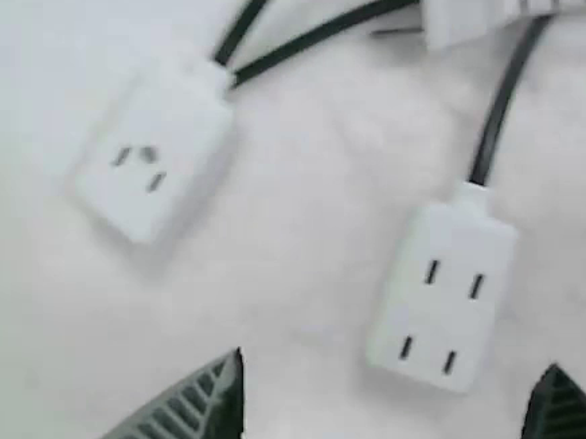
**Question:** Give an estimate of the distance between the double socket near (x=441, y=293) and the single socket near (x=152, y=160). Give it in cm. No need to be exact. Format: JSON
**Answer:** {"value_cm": 8}

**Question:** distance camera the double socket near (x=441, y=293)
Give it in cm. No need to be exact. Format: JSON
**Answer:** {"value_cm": 16}

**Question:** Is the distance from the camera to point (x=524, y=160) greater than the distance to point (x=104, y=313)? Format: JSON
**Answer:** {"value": false}

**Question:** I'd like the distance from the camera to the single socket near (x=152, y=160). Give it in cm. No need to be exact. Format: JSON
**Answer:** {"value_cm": 17}

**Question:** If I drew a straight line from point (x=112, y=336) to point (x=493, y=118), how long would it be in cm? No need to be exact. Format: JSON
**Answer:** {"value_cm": 13}

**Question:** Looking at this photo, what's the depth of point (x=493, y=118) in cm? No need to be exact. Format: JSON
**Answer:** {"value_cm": 16}

